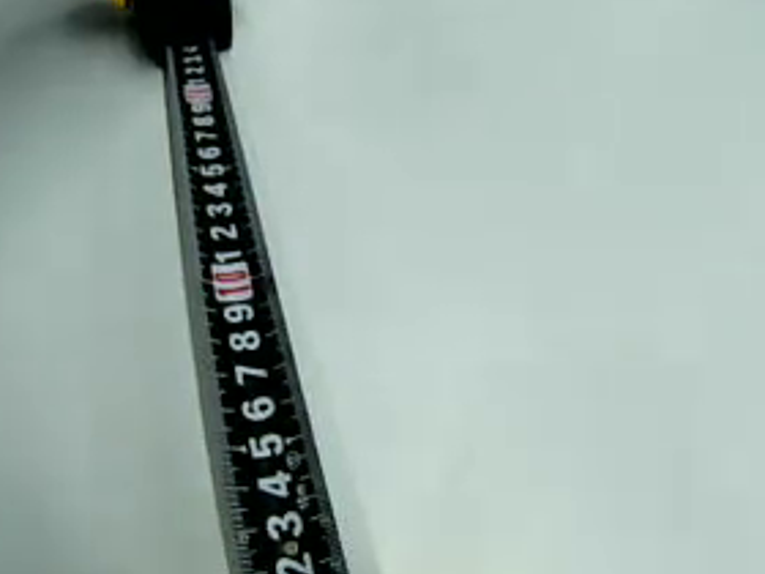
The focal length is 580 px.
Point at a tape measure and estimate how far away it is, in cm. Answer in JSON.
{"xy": [282, 534], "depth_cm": 12.3}
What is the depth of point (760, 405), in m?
0.143
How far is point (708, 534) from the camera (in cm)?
12.5
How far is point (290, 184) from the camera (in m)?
0.197
